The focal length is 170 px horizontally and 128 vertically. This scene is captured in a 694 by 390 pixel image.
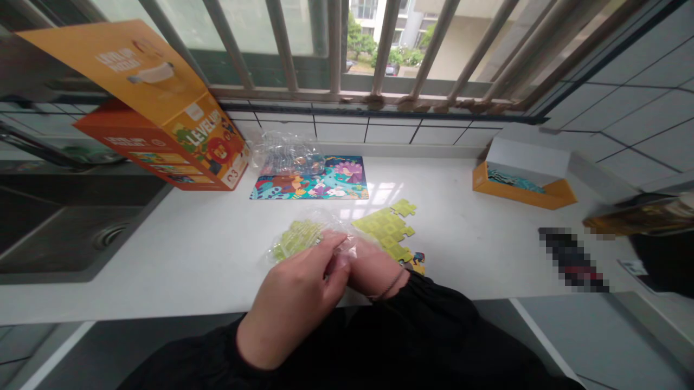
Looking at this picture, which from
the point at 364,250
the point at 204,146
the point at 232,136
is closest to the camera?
the point at 364,250

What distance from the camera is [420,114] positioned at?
47.2cm

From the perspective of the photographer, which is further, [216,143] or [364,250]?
[216,143]

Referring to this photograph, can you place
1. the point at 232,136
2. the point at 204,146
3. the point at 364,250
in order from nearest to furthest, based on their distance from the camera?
the point at 364,250, the point at 204,146, the point at 232,136

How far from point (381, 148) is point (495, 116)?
33.9 centimetres

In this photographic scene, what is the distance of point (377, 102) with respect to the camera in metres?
0.435

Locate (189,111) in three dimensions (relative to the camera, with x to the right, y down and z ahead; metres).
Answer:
(-0.298, -0.207, 0.319)

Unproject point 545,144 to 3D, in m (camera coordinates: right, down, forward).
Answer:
(0.563, -0.201, 0.508)

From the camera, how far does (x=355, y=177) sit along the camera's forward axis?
525 mm

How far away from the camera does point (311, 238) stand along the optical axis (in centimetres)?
29.3

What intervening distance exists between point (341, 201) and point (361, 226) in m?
0.103

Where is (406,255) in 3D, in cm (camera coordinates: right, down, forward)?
(11.6, 16.8, 36.7)

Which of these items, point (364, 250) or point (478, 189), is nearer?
point (364, 250)

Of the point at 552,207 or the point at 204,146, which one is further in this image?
the point at 552,207

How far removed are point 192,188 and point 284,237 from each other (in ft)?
1.066

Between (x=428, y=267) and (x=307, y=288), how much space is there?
0.933 feet

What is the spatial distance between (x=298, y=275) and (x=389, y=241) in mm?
251

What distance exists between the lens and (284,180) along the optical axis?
495mm

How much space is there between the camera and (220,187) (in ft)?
1.438

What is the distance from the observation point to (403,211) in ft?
1.476

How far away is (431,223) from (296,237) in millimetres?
322

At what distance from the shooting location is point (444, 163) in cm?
61.9

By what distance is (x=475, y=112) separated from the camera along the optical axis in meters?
0.478
